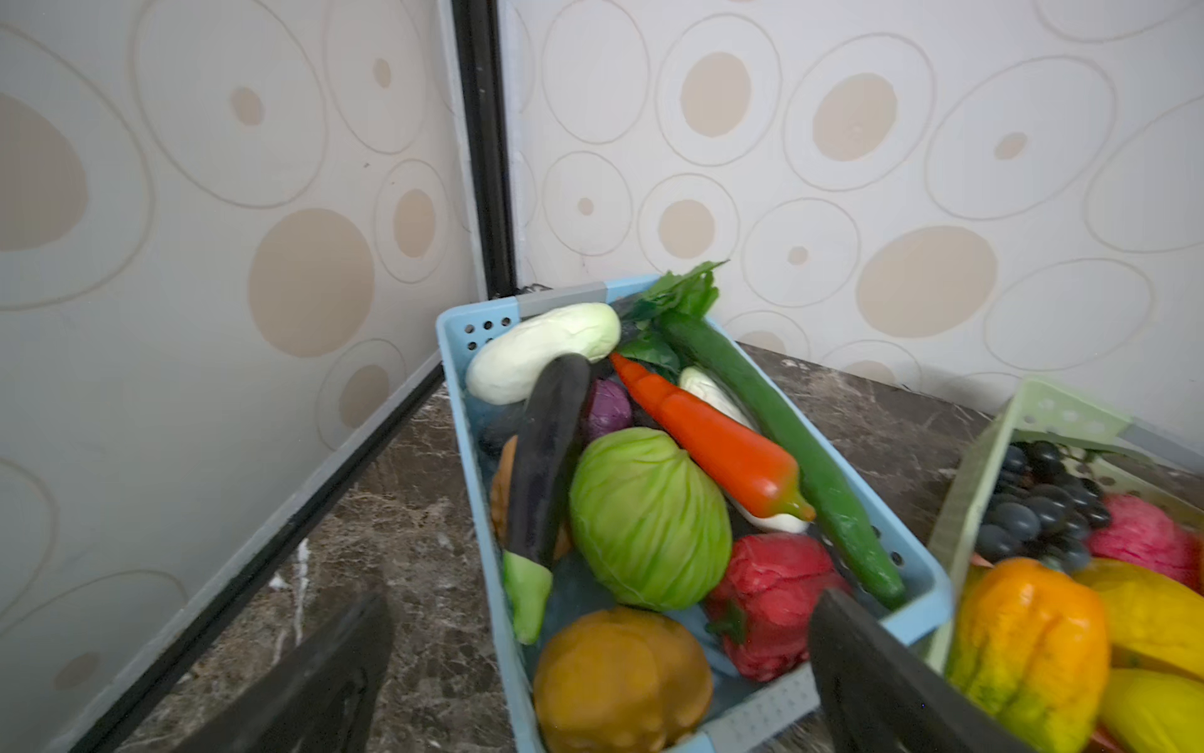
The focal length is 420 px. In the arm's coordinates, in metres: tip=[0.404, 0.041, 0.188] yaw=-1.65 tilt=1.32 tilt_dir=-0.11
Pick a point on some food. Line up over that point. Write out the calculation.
Food: pixel (646, 503)
Spot straight below the gripper: (566, 744)
Offset right in the image: about 0.035 m
Offset up in the image: about 0.082 m
Image right, in the arm's axes = (cos(yaw), sin(yaw)) = (cos(-1.65), sin(-1.65)) = (-0.079, -0.997)
Image up, in the arm's axes = (-sin(yaw), cos(yaw)) = (0.997, -0.079)
Move = offset right * image right + offset up * image up = 0.035 * (-0.079, -0.997) + 0.082 * (0.997, -0.079) = (0.079, -0.041) m
Target = tip + move = (0.404, 0.041) + (0.079, -0.041) = (0.483, 0.000) m
Length of the move = sqrt(0.079^2 + (-0.041)^2) = 0.089 m
Lined up to begin with (within 0.02 m)? 0.089 >= 0.02, so no
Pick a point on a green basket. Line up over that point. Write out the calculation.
Green basket: pixel (1047, 411)
Spot straight below the gripper: (566, 744)
Offset right in the image: about 0.361 m
Offset up in the image: about 0.183 m
Image right, in the arm's axes = (cos(yaw), sin(yaw)) = (cos(-1.65), sin(-1.65)) = (-0.079, -0.997)
Image up, in the arm's axes = (-sin(yaw), cos(yaw)) = (0.997, -0.079)
Move = offset right * image right + offset up * image up = 0.361 * (-0.079, -0.997) + 0.183 * (0.997, -0.079) = (0.154, -0.374) m
Target = tip + move = (0.404, 0.041) + (0.154, -0.374) = (0.558, -0.333) m
Length of the move = sqrt(0.154^2 + (-0.374)^2) = 0.404 m
Lined up to begin with (within 0.02 m)? 0.404 >= 0.02, so no
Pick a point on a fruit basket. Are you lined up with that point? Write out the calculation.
Fruit basket: pixel (754, 710)
Spot straight below the gripper: (566, 744)
Offset right in the image: about 0.073 m
Offset up in the image: about 0.006 m
Image right, in the arm's axes = (cos(yaw), sin(yaw)) = (cos(-1.65), sin(-1.65)) = (-0.079, -0.997)
Image up, in the arm's axes = (-sin(yaw), cos(yaw)) = (0.997, -0.079)
Move = offset right * image right + offset up * image up = 0.073 * (-0.079, -0.997) + 0.006 * (0.997, -0.079) = (0.000, -0.073) m
Target = tip + move = (0.404, 0.041) + (0.000, -0.073) = (0.404, -0.032) m
Length of the move = sqrt(0.000^2 + (-0.073)^2) = 0.073 m
Lined up (within 0.02 m)? 0.073 >= 0.02, so no
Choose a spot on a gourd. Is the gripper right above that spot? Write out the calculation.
Gourd: pixel (1030, 631)
Spot straight below the gripper: (566, 744)
Offset right in the image: about 0.185 m
Offset up in the image: about 0.025 m
Image right, in the arm's axes = (cos(yaw), sin(yaw)) = (cos(-1.65), sin(-1.65)) = (-0.079, -0.997)
Image up, in the arm's axes = (-sin(yaw), cos(yaw)) = (0.997, -0.079)
Move = offset right * image right + offset up * image up = 0.185 * (-0.079, -0.997) + 0.025 * (0.997, -0.079) = (0.010, -0.186) m
Target = tip + move = (0.404, 0.041) + (0.010, -0.186) = (0.414, -0.145) m
Length of the move = sqrt(0.010^2 + (-0.186)^2) = 0.186 m
Lined up (within 0.02 m)? 0.186 >= 0.02, so no
